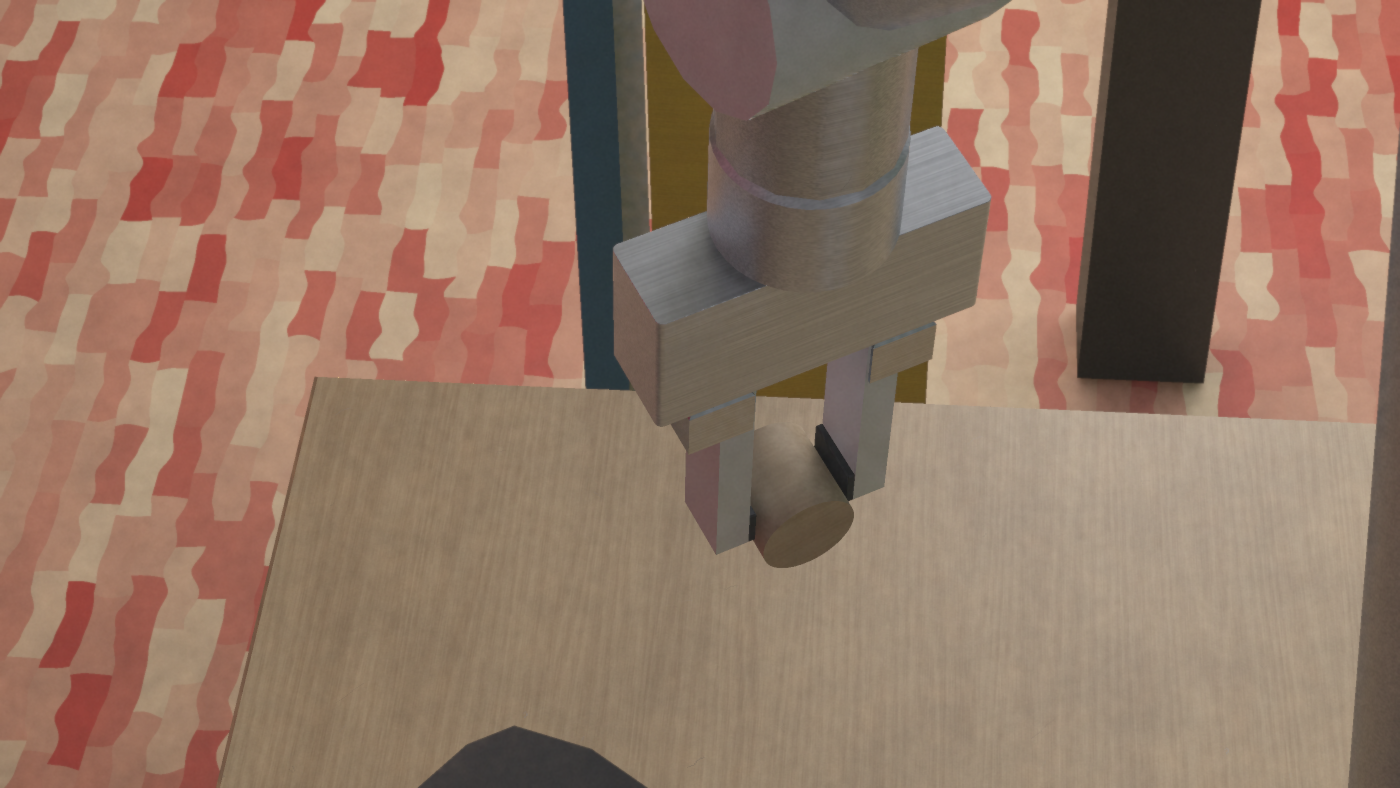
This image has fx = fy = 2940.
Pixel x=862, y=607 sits 43.9 in from the camera.
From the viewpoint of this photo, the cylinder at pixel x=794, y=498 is 35.9 in away.
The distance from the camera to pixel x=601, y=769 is 21.0 in.
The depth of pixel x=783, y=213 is 30.7 in.
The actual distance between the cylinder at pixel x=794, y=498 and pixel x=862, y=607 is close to 8.3 in.
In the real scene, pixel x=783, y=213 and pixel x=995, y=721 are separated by 13.8 in, point to point.
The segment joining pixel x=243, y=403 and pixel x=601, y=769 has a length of 76.7 in.
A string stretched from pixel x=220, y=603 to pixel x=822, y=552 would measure 56.0 in.
